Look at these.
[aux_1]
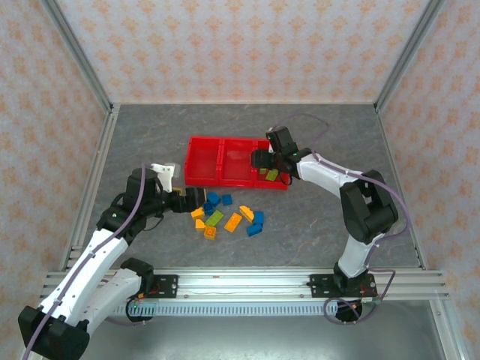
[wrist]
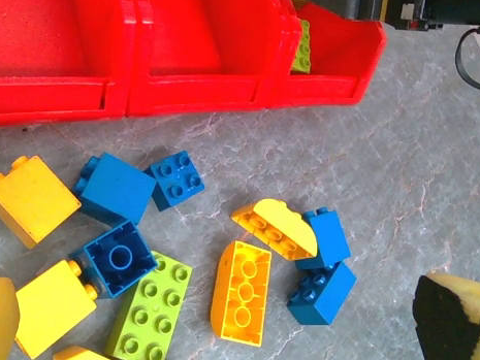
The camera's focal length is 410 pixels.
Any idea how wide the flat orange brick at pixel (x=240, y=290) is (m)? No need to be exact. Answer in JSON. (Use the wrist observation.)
{"answer_m": 0.04}
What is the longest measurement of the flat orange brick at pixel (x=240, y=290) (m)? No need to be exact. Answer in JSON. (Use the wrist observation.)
{"answer_m": 0.06}
